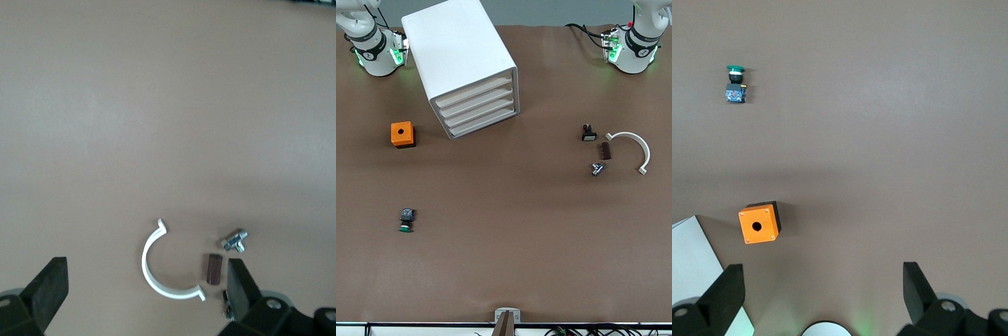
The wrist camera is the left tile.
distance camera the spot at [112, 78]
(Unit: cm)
approximately 57.1 cm
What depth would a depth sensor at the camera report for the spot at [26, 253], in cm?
approximately 59.9 cm
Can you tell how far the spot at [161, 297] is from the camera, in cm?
approximately 60.6 cm
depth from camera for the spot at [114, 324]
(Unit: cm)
approximately 61.1 cm
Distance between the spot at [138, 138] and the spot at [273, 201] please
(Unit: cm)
approximately 32.2 cm
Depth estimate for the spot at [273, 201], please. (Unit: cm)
approximately 58.9 cm
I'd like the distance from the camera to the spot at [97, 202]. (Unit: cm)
approximately 59.0 cm
